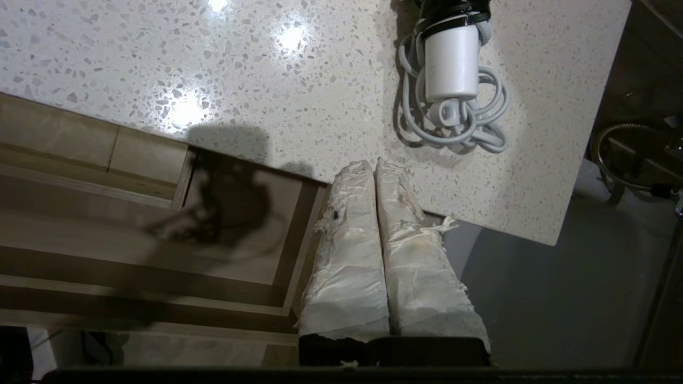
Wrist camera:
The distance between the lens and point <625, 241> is 83.4 cm.
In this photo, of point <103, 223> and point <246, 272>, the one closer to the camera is point <103, 223>.
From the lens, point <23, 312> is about 48.6 cm away.
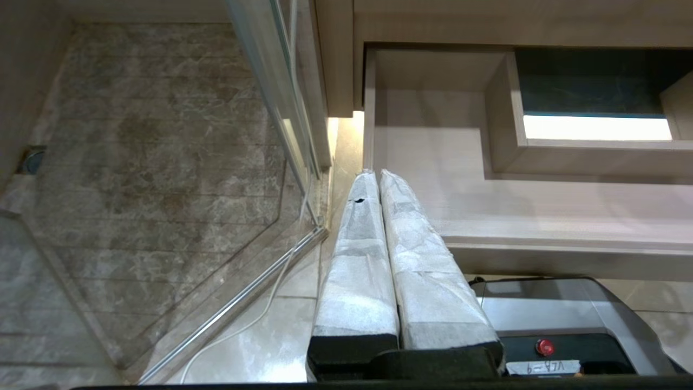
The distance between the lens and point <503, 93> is 61.5 cm.
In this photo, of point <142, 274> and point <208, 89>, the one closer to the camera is point <142, 274>.
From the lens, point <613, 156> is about 59.2 cm away.
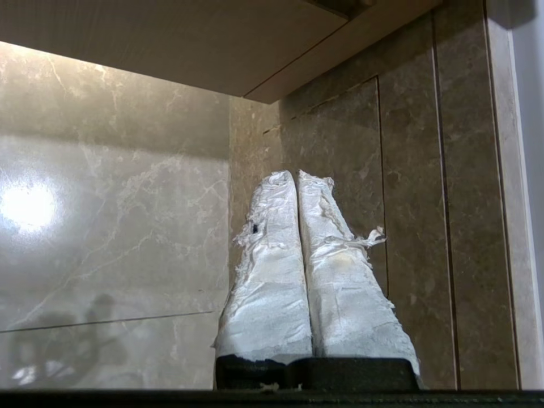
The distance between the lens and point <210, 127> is 78.2 cm.
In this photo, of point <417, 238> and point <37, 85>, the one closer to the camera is point <417, 238>.
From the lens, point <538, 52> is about 37.0 cm away.
